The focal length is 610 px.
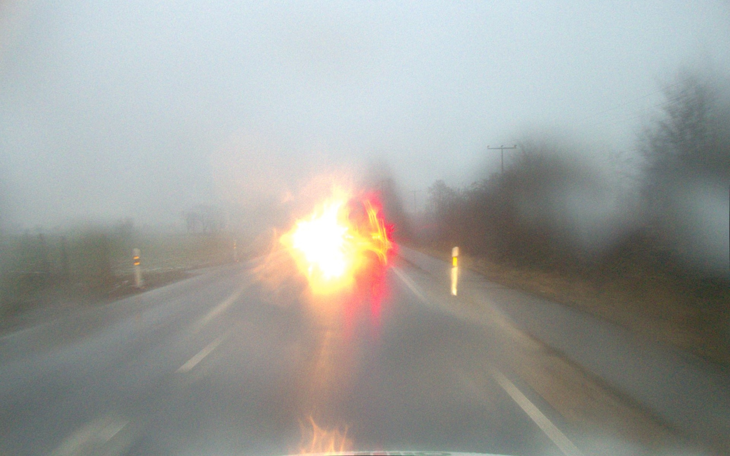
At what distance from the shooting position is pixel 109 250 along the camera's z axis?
79.5 ft

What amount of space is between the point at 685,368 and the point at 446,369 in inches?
128

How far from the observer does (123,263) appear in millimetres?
17039

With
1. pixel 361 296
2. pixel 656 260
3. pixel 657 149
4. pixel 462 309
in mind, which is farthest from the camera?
pixel 361 296

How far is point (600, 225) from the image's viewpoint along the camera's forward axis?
1806 centimetres

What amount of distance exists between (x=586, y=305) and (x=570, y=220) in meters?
6.01

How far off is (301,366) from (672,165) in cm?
1610

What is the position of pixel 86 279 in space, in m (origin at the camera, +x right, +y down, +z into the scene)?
(-11.61, 2.15, 25.07)

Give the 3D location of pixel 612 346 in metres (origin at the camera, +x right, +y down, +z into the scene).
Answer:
(3.52, 1.70, 8.96)

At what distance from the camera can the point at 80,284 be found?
21143 millimetres

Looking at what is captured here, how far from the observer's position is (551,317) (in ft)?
39.2

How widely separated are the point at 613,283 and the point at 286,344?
9555 mm

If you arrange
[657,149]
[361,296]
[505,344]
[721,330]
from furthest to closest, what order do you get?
[361,296] > [657,149] > [721,330] > [505,344]

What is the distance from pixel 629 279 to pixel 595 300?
94 cm

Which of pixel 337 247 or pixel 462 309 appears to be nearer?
pixel 462 309

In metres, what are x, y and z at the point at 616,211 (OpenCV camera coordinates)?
(7.50, -0.36, 18.77)

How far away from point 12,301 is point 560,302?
48.1 feet

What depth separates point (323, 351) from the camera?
7759 mm

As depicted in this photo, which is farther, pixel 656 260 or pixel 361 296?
pixel 361 296

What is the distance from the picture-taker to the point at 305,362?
22.9 feet

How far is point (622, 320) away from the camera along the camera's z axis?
1152 centimetres

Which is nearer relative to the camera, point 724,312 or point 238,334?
point 238,334

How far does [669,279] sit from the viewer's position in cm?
1278
